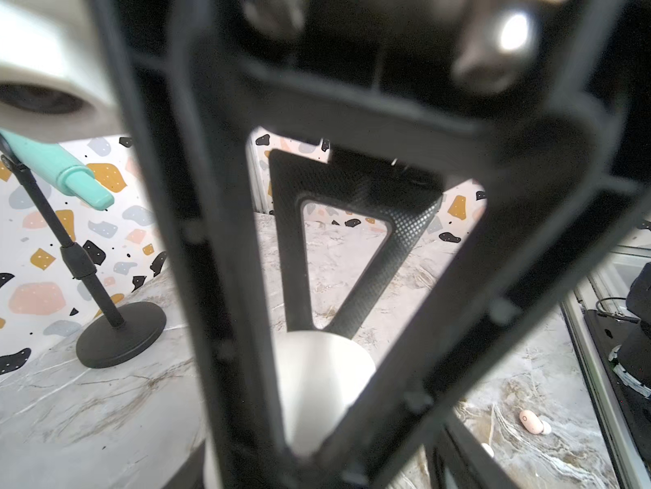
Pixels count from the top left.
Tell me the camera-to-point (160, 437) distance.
300mm

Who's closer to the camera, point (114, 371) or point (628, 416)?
Point (628, 416)

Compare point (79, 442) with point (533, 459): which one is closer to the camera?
Point (533, 459)

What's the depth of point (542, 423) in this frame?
268mm

